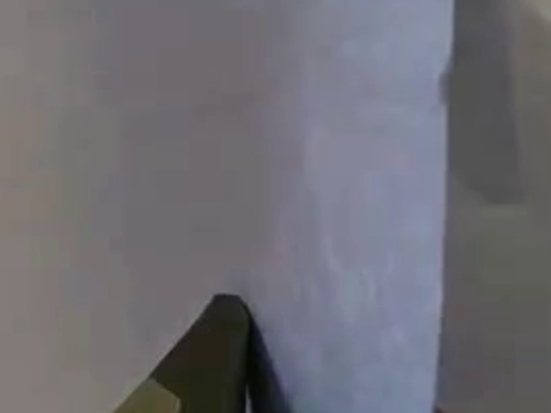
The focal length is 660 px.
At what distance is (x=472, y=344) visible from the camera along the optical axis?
0.486 feet

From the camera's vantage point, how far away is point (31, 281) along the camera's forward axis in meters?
0.159

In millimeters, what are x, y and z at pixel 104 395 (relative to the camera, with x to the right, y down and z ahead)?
(-42, 47, 159)

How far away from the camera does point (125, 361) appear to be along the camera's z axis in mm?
157

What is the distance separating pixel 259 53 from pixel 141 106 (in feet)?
0.097

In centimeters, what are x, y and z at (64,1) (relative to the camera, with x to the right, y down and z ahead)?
(-5.0, -4.8, 15.0)

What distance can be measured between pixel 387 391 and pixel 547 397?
0.289 ft

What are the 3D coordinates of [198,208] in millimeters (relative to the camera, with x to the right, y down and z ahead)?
(-18, 0, 151)

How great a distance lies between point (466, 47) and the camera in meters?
0.140

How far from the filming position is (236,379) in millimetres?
74

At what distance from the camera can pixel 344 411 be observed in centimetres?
6.8

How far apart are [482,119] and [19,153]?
0.106 m

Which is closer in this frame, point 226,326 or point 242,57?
point 226,326

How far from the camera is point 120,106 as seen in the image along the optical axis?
5.96 inches

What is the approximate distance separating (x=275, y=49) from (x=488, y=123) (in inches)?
1.84

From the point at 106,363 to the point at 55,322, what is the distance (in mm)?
16

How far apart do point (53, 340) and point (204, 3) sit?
8.9cm

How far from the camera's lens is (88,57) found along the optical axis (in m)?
0.151

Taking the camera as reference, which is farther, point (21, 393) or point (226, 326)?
point (21, 393)

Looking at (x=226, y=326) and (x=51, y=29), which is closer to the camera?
(x=226, y=326)

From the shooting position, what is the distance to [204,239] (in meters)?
0.152
